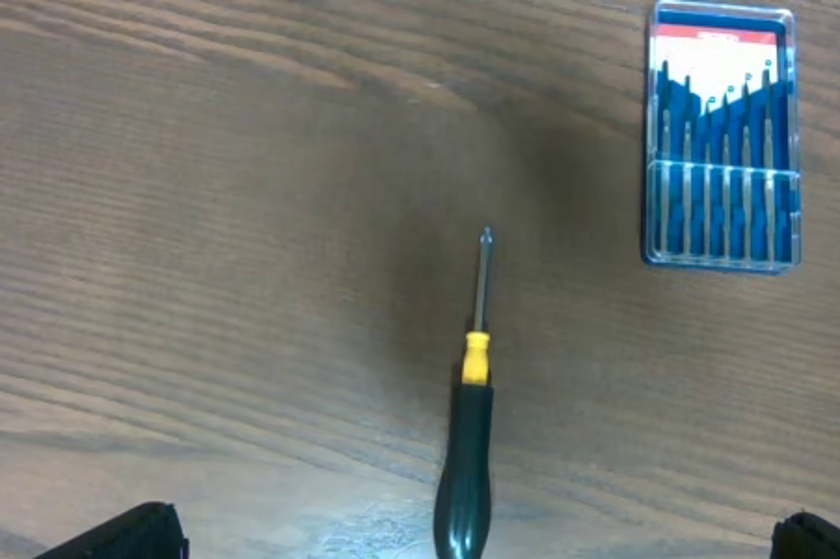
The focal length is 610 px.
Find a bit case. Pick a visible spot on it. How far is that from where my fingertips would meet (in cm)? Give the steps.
Where the fingertips would meet: pixel (474, 543), depth ≈ 9.5 cm
Bit case: pixel (723, 122), depth ≈ 29.3 cm
Forward = object depth - fingertip depth = 29.3 - 9.5 = 19.8 cm
Right of the fingertips ≈ 11.9 cm
Down from the fingertips ≈ -13.4 cm
Total distance = sqrt(forward^2 + right^2 + down^2) = sqrt(19.8^2 + 11.9^2 + (-13.4)^2) = 26.7 cm
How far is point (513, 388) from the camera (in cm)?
27.5
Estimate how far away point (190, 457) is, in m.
0.27
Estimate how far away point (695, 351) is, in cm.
28.0
